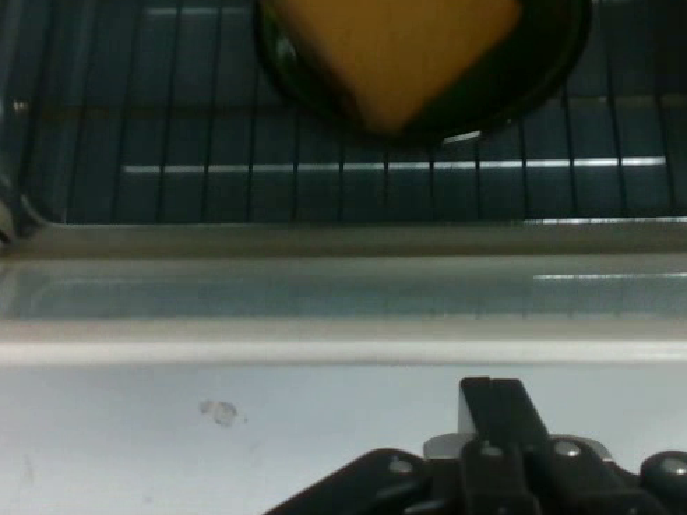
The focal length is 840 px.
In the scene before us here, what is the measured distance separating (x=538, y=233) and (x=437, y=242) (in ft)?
0.171

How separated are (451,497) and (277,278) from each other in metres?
0.305

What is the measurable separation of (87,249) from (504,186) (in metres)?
0.225

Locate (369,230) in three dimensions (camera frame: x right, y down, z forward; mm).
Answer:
(13, -14, 439)

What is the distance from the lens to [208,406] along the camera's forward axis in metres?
0.437

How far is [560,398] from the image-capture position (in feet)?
1.393

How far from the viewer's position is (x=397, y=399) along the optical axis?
43.1cm

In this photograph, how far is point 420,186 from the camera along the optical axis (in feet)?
1.535

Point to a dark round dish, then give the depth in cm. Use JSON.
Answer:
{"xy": [522, 66], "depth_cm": 47.3}

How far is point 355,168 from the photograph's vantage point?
0.475 meters

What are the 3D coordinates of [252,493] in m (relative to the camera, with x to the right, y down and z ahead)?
(-0.045, 0.117, 0.418)

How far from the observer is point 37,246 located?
442mm

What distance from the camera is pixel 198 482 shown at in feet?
1.384

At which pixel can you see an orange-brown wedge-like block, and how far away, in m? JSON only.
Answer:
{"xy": [383, 17], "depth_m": 0.447}

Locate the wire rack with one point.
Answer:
(383, 170)

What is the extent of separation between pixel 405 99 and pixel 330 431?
186 mm

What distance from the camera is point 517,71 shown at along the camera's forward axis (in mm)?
473
